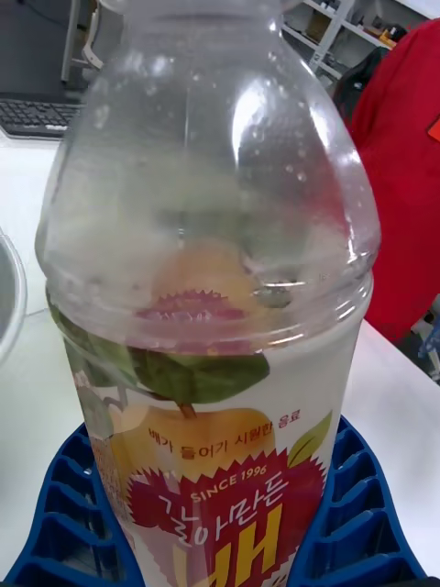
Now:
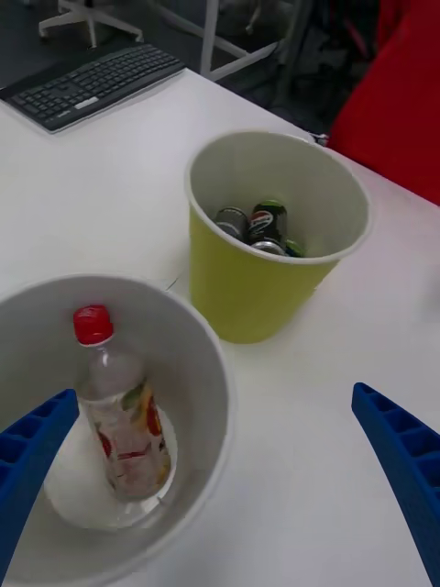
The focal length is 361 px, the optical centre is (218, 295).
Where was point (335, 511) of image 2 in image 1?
out of view
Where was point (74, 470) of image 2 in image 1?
out of view
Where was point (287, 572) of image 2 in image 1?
out of view
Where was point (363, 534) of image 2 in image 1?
out of view
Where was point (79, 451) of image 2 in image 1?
out of view
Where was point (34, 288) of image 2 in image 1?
out of view
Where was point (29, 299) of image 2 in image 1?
out of view
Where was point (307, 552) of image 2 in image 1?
out of view
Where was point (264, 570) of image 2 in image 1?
out of view
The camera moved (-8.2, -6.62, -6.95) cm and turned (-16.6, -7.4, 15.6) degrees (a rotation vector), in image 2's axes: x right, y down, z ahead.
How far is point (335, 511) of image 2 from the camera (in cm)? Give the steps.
In image 1: out of view, so can't triangulate
Depth by eye ≈ 42.5 cm
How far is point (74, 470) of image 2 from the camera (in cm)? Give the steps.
In image 1: out of view, so can't triangulate
Depth by eye ≈ 39.9 cm
